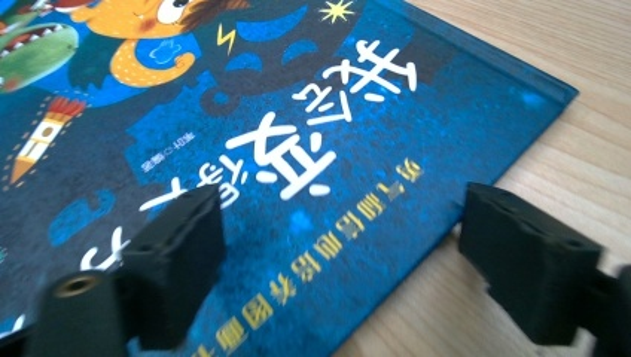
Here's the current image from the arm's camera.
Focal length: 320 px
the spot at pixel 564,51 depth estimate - 0.14 m
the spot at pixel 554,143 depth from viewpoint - 0.12 m
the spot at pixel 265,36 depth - 0.15 m
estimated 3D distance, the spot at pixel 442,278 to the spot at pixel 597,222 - 0.05 m
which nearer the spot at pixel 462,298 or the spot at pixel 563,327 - The spot at pixel 563,327
